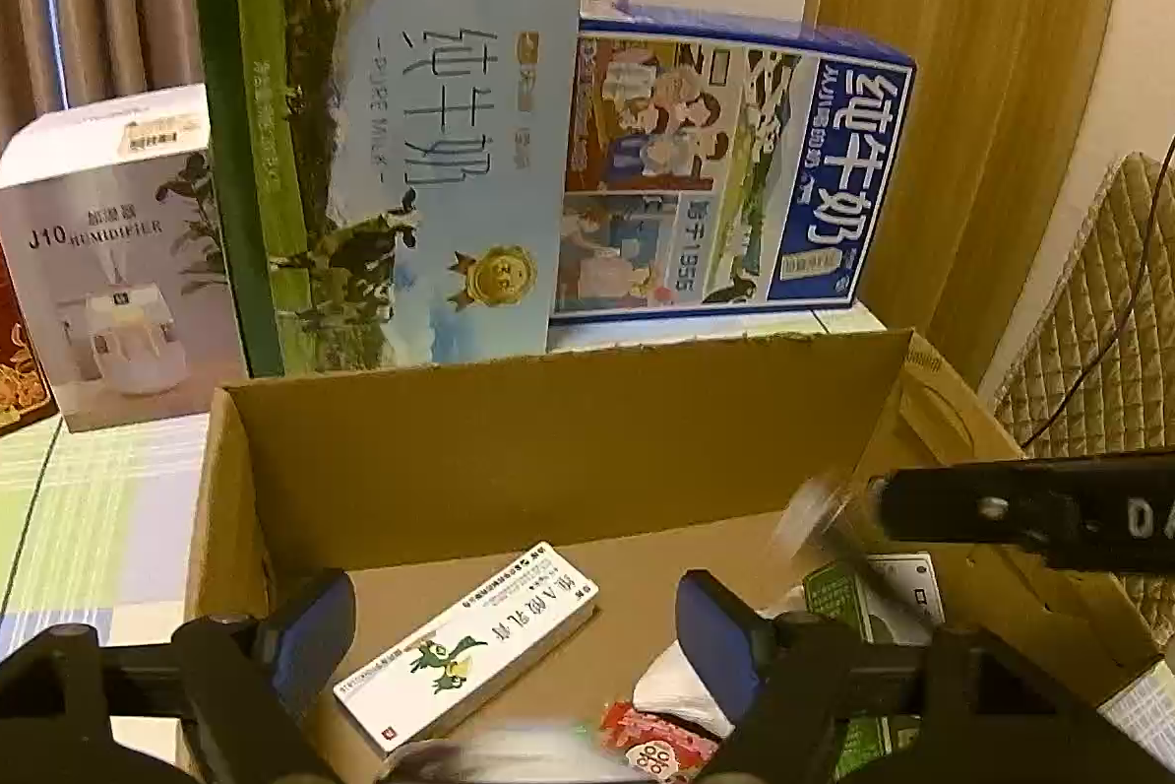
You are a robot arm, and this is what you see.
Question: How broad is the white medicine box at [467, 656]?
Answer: 4.3 cm

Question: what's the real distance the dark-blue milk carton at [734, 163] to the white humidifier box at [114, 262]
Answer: 40.7 cm

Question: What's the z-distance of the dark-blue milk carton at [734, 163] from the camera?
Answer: 48.4 cm

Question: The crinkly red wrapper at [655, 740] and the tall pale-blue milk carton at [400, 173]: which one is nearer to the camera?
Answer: The crinkly red wrapper

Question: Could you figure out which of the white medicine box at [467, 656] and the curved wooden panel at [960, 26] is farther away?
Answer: The curved wooden panel

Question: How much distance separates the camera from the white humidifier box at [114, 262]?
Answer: 36.3 cm

